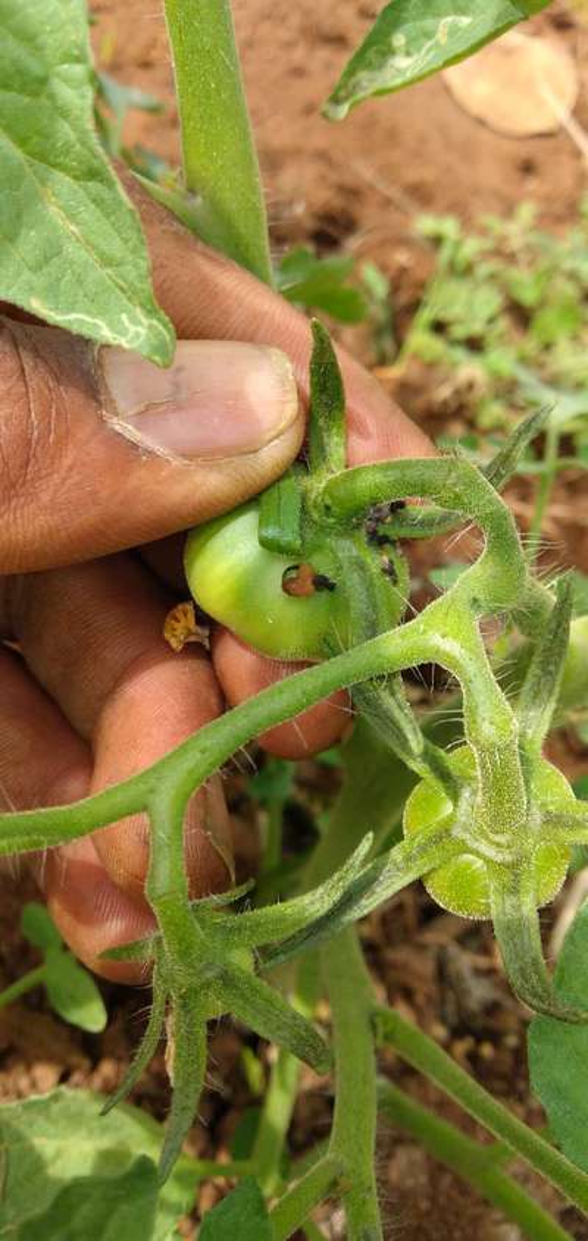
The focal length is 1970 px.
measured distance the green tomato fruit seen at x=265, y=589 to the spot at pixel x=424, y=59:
4.8 cm
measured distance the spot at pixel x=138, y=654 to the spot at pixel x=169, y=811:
5.7 cm
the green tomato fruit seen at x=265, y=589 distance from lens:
17.4 cm
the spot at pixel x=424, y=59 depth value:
17.0 cm
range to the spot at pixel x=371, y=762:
20.5 cm
